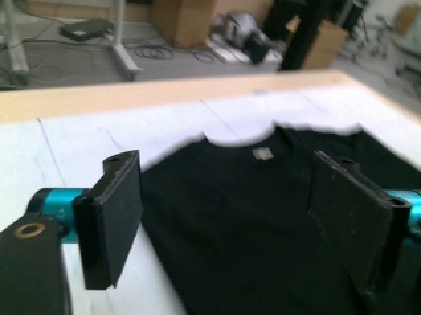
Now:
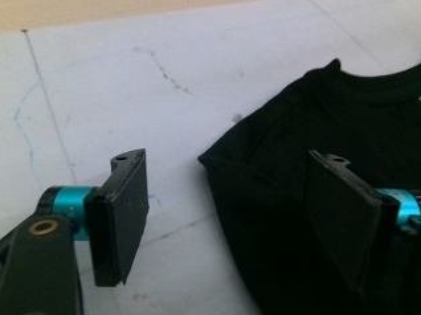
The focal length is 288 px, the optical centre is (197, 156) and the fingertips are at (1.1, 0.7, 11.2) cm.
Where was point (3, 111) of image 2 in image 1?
[28, 157]
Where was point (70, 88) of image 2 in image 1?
[63, 147]
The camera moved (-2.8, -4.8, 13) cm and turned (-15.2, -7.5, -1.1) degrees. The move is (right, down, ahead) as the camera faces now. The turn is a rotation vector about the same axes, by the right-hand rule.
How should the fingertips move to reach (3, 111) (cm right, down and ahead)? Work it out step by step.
Match in image 1: (28, 157)
Lens distortion: small
With the camera's turn undone = (28, 157) rotated by (15.2, 7.5, 1.1) degrees = (71, 78)
Shift in x = 71 - 3 = 68 px
Pixels from centre = 71 - 197 = -126 px
Depth = (focal length · move right - pixels from centre · move ahead) / shift = (288 · (-2.8) - (-126) · 13) / 68 = (-806.4 - (-1638)) / 68 = 831.6 / 68 = 12.2 cm
Right of the camera = (x - centre x) · depth / focal length = (3 - 197) · 12.2 / 288 = -8.2 cm
Down from the camera = (y - centre y) · depth / focal length = (111 - 156) · 12.2 / 288 = -1.9 cm
From the fingertips = (right, down, depth) - fingertips = (-8.2, -1.9, 12.2) - (1.1, 0.7, 11.2) = (-9.3, -2.6, 1.0) cm
Between the fingers? no
